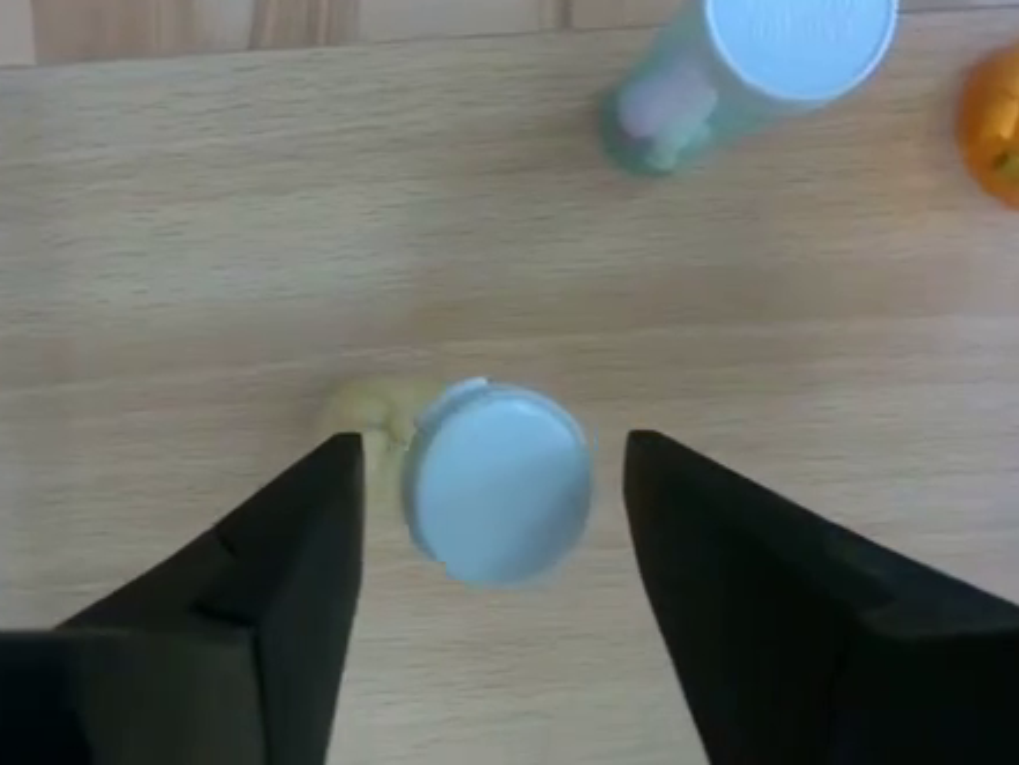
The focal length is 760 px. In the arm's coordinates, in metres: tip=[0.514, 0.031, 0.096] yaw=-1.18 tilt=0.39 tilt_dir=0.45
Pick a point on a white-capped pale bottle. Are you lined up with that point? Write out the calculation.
White-capped pale bottle: at (497, 484)
Spot straight below the gripper: (513, 471)
Offset right in the picture ≈ -0.003 m
Offset up in the picture ≈ -0.001 m
Picture right, in the arm's axes = (cos(yaw), sin(yaw)) = (cos(-1.18), sin(-1.18)) = (0.381, -0.925)
Picture up, in the arm's axes = (-sin(yaw), cos(yaw)) = (0.925, 0.381)
Move = offset right × picture right + offset up × picture up = -0.003 × (0.381, -0.925) + (-0.001) × (0.925, 0.381) = (-0.002, 0.002) m
Goal = tip + move = (0.514, 0.031) + (-0.002, 0.002) = (0.512, 0.033) m
Length of the move = √((-0.002)² + 0.002²) = 0.003 m
Lined up (within 0.02 m)? 0.003 < 0.02, so yes
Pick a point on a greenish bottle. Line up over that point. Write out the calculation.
Greenish bottle: at (759, 38)
Spot straight below the gripper: (513, 471)
Offset right in the picture ≈ 0.032 m
Offset up in the picture ≈ 0.058 m
Picture right, in the arm's axes = (cos(yaw), sin(yaw)) = (cos(-1.18), sin(-1.18)) = (0.381, -0.925)
Picture up, in the arm's axes = (-sin(yaw), cos(yaw)) = (0.925, 0.381)
Move = offset right × picture right + offset up × picture up = 0.032 × (0.381, -0.925) + 0.058 × (0.925, 0.381) = (0.066, -0.008) m
Goal = tip + move = (0.514, 0.031) + (0.066, -0.008) = (0.580, 0.023) m
Length of the move = √(0.066² + (-0.008)²) = 0.066 m
Already lined up (within 0.02 m)? 0.066 ≥ 0.02, so no
